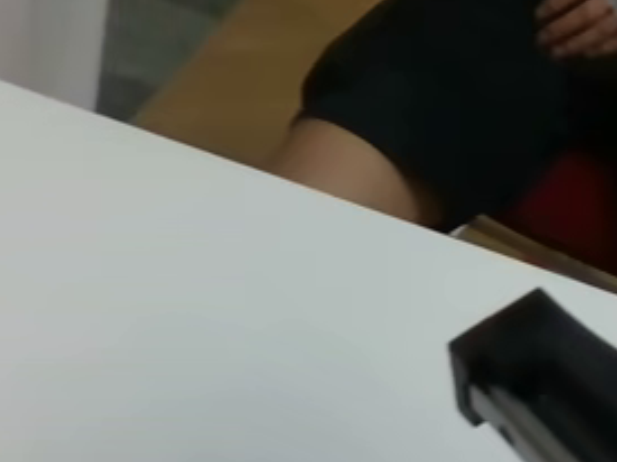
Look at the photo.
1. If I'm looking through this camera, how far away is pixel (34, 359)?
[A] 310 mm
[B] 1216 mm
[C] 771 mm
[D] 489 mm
[D]
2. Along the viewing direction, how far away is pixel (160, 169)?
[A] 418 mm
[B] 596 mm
[B]
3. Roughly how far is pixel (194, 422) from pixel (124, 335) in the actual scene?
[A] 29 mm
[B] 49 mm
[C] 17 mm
[B]
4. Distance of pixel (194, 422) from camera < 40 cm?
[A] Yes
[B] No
[B]
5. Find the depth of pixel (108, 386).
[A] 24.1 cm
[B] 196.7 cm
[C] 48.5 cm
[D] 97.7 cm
[C]
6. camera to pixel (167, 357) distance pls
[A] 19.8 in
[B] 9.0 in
[A]
